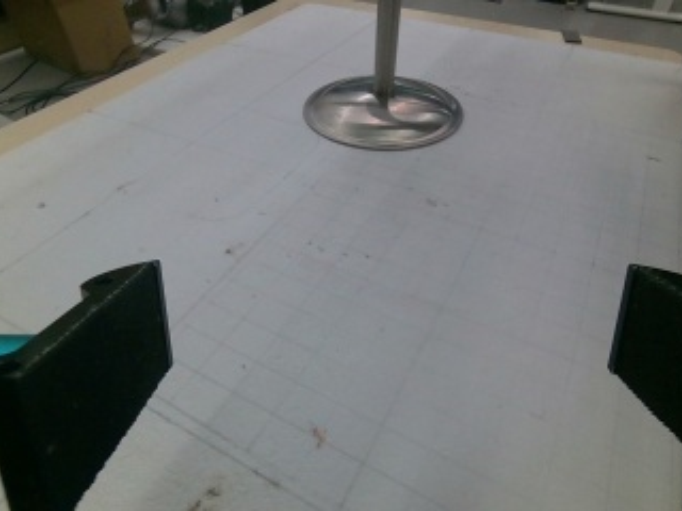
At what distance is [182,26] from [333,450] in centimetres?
270.1

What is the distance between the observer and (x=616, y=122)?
424 mm

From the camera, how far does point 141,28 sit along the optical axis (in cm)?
240.5

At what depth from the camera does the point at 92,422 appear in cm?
6.8

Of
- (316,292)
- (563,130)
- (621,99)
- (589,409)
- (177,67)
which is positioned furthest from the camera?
(177,67)

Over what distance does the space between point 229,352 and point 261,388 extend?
29 millimetres

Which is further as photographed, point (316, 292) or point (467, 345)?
point (316, 292)

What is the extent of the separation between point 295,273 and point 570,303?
0.163 meters

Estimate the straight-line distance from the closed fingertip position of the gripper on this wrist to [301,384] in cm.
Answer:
13.3

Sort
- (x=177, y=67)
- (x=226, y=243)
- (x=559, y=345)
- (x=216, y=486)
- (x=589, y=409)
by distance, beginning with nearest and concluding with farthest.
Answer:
1. (x=216, y=486)
2. (x=589, y=409)
3. (x=559, y=345)
4. (x=226, y=243)
5. (x=177, y=67)

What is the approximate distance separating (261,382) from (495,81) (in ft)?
1.357

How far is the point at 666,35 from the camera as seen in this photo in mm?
2278

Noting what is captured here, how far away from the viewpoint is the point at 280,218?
0.326 metres

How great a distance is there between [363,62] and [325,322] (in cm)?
37.8

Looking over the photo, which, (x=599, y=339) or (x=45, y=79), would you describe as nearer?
(x=599, y=339)

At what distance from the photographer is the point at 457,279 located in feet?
0.923

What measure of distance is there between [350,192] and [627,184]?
214mm

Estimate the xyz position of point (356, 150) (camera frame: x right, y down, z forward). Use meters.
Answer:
(0.014, -0.089, 0.392)

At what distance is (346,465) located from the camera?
201 mm

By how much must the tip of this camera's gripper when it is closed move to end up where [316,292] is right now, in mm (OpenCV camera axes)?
(-25, 15, 161)

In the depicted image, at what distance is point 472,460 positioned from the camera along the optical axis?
20.2 centimetres

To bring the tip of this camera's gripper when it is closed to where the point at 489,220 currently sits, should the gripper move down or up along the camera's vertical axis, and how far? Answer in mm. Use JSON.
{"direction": "up", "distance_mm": 32}

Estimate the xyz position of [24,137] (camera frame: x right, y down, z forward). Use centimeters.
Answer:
(-28.5, -10.7, 41.5)

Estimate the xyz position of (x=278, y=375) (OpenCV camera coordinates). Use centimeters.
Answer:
(-3.2, 6.1, 23.4)

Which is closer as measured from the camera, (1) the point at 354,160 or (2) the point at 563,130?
(1) the point at 354,160

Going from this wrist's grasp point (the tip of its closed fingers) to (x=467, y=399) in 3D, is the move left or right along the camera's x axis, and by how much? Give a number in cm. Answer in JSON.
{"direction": "right", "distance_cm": 5.1}

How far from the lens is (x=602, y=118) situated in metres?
0.431
